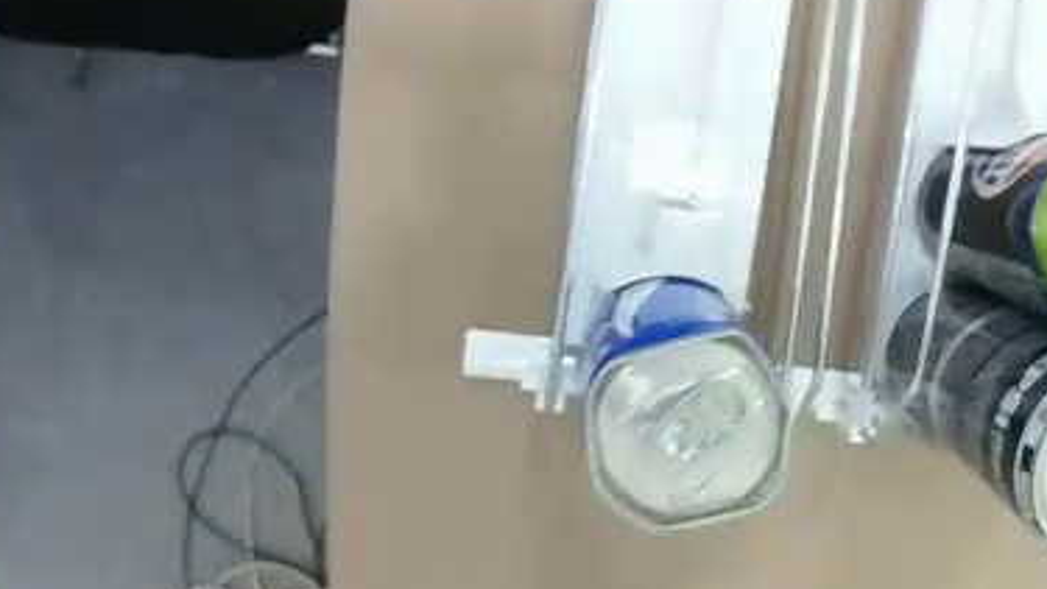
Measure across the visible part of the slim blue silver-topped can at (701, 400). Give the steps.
Real size ≈ 4.7 cm
Endpoints: (587, 400), (785, 400)
Apparent size = 785 - 587 = 198 px
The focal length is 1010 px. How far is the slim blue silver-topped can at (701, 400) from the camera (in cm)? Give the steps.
Distance = focal length × real size / apparent size = 1010 × 4.7 / 198 = 24.0 cm
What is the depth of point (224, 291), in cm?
125.5
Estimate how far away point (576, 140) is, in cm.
35.7
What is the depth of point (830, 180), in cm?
36.8
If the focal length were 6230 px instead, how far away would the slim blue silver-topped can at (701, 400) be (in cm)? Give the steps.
Distance = focal length × real size / apparent size = 6230 × 4.7 / 198 = 147.9 cm
